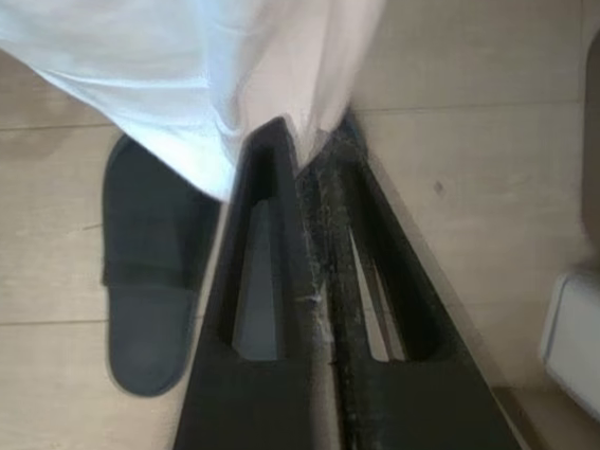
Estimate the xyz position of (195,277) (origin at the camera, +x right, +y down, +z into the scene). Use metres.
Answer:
(-0.105, 0.052, 0.681)

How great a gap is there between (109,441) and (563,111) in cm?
59.5

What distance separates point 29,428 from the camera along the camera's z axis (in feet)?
2.466

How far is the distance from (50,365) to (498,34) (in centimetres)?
58.1

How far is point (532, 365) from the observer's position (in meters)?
0.763

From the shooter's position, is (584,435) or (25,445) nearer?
(584,435)

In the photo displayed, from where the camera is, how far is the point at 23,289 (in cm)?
71.2

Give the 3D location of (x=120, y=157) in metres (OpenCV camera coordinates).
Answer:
(-0.181, -0.068, 0.674)

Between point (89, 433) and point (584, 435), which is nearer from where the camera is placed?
point (584, 435)

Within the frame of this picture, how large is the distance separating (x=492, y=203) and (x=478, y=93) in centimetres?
11.6

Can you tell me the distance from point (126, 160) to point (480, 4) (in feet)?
1.253

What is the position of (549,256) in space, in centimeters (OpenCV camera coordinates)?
(26.0, 3.2, 73.8)

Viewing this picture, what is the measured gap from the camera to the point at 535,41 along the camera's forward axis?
683mm

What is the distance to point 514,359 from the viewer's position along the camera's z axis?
2.509ft

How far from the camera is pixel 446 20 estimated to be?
68.1 cm

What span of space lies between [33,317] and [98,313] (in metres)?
0.071

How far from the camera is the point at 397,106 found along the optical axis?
2.304 ft

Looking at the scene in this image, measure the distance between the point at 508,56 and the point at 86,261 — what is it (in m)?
0.479

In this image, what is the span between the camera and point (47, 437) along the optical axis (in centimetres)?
75.5

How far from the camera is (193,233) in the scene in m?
0.684

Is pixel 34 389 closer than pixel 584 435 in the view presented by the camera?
No
